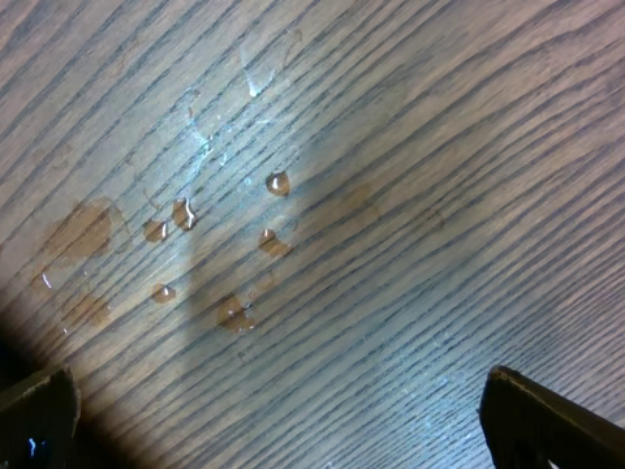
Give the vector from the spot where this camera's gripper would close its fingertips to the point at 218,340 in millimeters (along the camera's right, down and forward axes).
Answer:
(-32, 10, 80)

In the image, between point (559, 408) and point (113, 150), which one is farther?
point (113, 150)

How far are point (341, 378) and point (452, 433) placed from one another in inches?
2.08

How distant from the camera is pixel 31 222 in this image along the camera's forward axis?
0.166 metres

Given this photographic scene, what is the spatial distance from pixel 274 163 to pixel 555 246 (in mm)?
114

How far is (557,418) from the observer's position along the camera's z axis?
7.4cm

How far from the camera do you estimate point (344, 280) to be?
172 millimetres

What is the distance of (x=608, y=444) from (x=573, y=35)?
0.492ft

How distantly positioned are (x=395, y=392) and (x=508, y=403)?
0.097m

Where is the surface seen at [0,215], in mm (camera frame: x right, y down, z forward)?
(-131, -8, 165)

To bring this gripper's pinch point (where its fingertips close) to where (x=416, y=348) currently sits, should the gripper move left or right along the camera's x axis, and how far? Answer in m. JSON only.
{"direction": "right", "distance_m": 0.050}

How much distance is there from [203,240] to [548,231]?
135 millimetres

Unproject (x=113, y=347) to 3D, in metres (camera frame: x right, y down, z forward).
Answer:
(-0.085, 0.048, 0.174)

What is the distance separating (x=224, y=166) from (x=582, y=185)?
0.137m

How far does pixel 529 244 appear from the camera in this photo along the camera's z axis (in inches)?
6.74

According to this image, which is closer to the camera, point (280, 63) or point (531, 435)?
point (531, 435)

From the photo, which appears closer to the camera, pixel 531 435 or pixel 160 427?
pixel 531 435

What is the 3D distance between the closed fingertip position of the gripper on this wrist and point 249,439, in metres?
0.105

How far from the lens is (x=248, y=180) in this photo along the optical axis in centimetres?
16.5

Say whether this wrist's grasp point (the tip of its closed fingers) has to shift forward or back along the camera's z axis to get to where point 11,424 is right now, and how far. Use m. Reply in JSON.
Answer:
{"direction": "back", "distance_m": 0.026}

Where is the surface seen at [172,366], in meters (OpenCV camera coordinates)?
(-0.060, 0.056, 0.176)

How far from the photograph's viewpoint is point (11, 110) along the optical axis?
6.27 inches

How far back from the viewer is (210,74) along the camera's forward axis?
0.159 metres

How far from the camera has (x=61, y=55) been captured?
0.514 ft

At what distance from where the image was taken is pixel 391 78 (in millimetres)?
161
